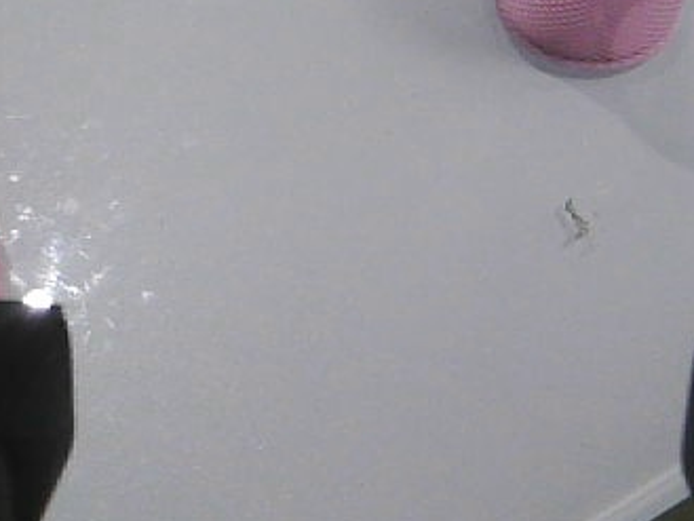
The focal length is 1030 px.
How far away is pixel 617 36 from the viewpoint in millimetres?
407

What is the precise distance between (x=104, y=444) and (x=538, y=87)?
0.710 feet

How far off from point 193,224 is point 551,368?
0.145 m

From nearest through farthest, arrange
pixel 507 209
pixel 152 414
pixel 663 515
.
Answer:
1. pixel 663 515
2. pixel 152 414
3. pixel 507 209

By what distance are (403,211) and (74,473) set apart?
0.148 m

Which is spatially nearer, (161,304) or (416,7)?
(161,304)

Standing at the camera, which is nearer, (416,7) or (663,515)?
(663,515)

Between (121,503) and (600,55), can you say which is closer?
(121,503)

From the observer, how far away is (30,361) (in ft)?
0.329

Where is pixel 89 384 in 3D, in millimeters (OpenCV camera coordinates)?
(-89, 43, 373)

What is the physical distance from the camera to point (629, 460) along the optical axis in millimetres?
349

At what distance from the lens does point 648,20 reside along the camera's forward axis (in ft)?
1.322

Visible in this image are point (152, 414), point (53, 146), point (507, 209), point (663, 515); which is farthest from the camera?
point (53, 146)

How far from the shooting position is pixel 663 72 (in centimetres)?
42.1

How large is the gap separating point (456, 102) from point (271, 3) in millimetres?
98

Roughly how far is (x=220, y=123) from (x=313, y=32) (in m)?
0.060

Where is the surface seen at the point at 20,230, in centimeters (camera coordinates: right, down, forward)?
(-12.5, -1.2, 40.5)

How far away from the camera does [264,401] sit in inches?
14.45

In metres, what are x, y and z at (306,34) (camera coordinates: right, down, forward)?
(-0.018, -0.098, 0.442)

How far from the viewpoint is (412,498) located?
34.8cm

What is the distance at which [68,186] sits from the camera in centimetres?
41.3

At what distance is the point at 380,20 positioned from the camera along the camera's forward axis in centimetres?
44.4

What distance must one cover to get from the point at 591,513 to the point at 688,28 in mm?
212
